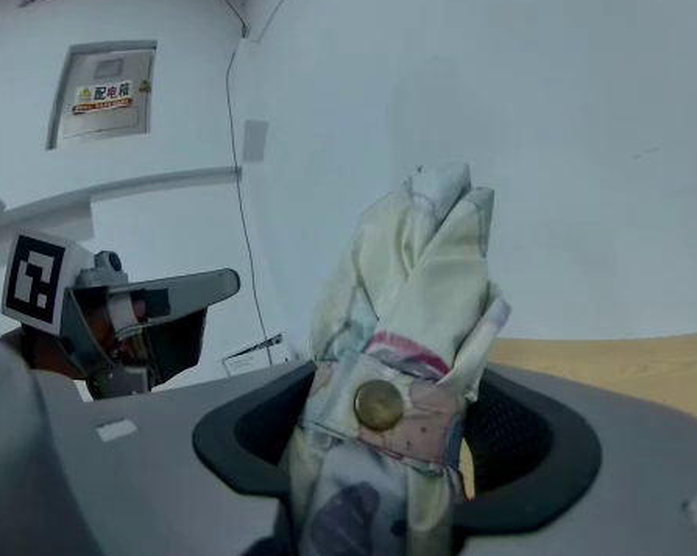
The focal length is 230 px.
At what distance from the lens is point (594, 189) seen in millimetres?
217

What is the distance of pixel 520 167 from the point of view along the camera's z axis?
29.7cm

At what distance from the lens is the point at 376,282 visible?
0.304ft

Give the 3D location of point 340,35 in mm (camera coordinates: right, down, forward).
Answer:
(-54, -691, 474)

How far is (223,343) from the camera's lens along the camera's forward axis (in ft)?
3.40

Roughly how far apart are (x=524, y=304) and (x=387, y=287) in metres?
0.42

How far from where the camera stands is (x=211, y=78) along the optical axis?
848mm

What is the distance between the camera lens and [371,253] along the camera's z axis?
0.10m

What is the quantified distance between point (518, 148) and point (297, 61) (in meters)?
0.84

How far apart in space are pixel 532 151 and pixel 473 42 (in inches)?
9.46

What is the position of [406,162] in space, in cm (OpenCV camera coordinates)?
(12.3, -25.7, 47.1)

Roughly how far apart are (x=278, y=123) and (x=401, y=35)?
25.48 inches

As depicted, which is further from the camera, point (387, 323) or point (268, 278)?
point (268, 278)

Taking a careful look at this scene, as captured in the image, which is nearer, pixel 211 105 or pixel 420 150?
pixel 420 150

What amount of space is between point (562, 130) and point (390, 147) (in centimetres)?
36.0

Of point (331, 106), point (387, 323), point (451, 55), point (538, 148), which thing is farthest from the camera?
point (331, 106)

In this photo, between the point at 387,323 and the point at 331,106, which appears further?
the point at 331,106

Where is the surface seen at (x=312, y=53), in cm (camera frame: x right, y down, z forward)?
(-15.2, -73.4, 58.4)

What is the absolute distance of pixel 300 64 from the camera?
64.7cm

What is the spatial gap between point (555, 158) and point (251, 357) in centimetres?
126.2

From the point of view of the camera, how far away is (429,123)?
0.39m

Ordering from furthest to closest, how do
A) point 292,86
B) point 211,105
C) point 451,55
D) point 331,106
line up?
point 211,105 → point 292,86 → point 331,106 → point 451,55

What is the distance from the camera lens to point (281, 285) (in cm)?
118.5
